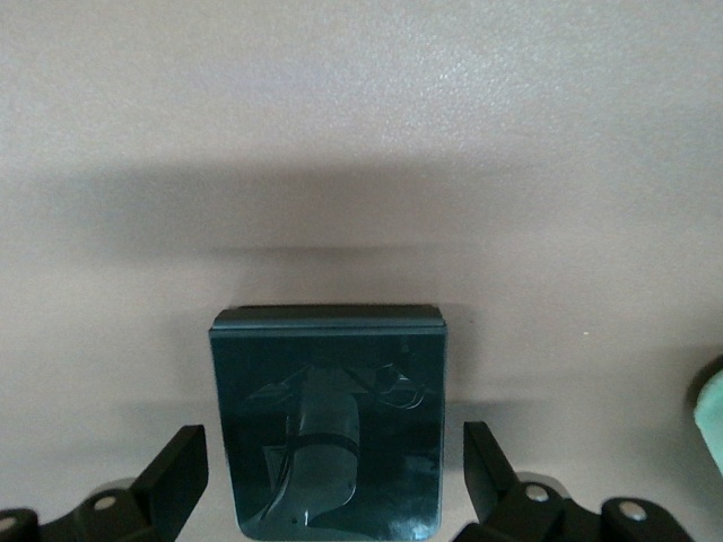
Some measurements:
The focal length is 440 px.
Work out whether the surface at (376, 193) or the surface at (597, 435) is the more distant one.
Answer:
Given the surface at (376, 193) and the surface at (597, 435), the farther one from the lens is the surface at (597, 435).
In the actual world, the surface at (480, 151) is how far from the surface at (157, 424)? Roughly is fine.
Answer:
A string stretched from the surface at (480, 151) to the surface at (157, 424) would measure 14cm.
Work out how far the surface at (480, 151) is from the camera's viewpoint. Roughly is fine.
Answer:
From the viewpoint of this photo, the surface at (480, 151) is 13cm away.
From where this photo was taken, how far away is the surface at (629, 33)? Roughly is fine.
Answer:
From the viewpoint of this photo, the surface at (629, 33) is 12cm away.
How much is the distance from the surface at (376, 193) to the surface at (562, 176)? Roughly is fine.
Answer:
Between the surface at (376, 193) and the surface at (562, 176), the distance is 5cm.
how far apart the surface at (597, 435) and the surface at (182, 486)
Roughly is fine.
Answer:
Taking depth into account, the surface at (597, 435) and the surface at (182, 486) are 14cm apart.
